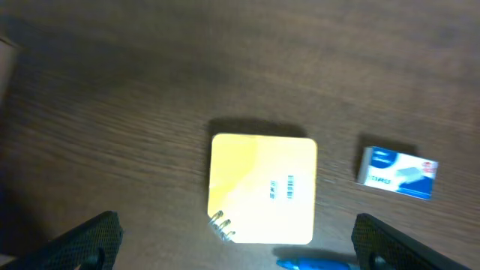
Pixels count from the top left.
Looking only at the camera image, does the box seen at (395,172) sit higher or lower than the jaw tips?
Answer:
higher
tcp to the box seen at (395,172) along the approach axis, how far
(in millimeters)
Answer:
88 mm
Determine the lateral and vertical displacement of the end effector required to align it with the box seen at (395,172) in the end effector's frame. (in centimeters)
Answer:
12.2 cm to the right, 3.4 cm down
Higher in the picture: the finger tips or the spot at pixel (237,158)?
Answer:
the spot at pixel (237,158)
